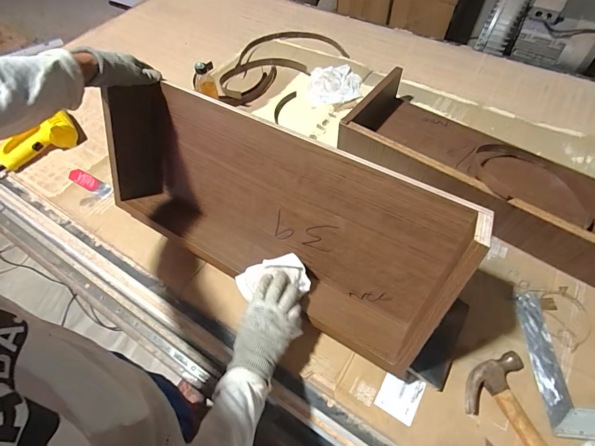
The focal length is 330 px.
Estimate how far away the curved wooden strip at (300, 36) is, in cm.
120.2
